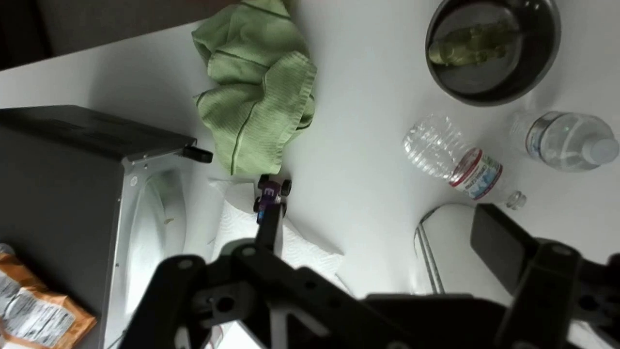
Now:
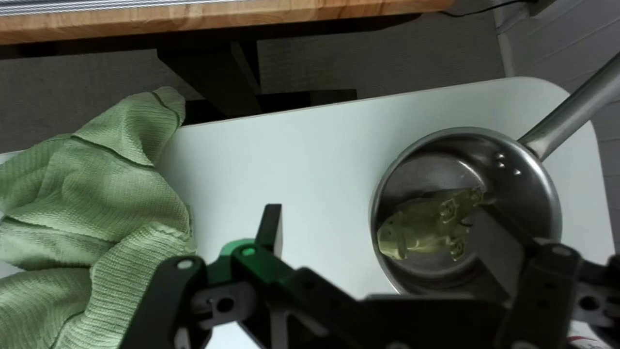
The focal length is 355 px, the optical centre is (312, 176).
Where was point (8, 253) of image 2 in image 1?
[217, 72]
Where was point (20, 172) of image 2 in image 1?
[215, 27]
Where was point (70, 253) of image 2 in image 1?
[247, 73]
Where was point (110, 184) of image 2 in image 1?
[266, 30]
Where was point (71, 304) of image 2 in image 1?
[252, 100]
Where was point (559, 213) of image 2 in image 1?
[557, 29]
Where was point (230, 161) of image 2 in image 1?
[333, 17]
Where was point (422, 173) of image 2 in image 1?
[468, 16]
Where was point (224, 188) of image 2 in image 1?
[329, 36]
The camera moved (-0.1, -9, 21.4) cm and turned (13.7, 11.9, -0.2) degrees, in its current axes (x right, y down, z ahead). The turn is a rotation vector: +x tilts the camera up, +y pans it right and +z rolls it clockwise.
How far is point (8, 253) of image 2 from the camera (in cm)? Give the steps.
Same point in image 1: (217, 72)
Lens distortion: small
Without the rotation = (217, 72) rotated by (-13.7, -11.9, 0.2) degrees = (138, 155)
Disparity in x = 138 − 8 = 130 px
Pixels from centre = 138 − 312 = -174 px
Depth = (focal length × move right − pixels from centre × move ahead) / disparity = (355 × (-0.1) − (-174) × 21.4) / 130 = (-35.5 − (-3723.6)) / 130 = 3688.1 / 130 = 28.4 cm
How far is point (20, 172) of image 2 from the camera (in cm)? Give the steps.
Same point in image 1: (215, 27)
Lens distortion: small
Without the rotation = (215, 27) rotated by (-13.7, -11.9, 0.2) degrees = (140, 111)
Disparity in x = 140 − 20 = 120 px
Pixels from centre = 140 − 312 = -172 px
Depth = (focal length × move right − pixels from centre × move ahead) / disparity = (355 × (-0.1) − (-172) × 21.4) / 120 = (-35.5 − (-3680.8)) / 120 = 3645.3 / 120 = 30.4 cm
